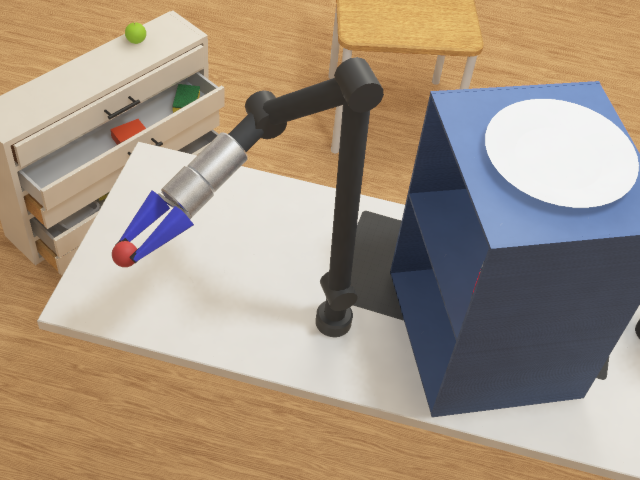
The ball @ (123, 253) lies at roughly 4.4 ft from the camera.
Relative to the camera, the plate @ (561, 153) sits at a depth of 4.5 ft.
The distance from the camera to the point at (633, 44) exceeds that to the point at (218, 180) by 7.1 ft.
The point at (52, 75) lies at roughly 7.9 ft from the camera.
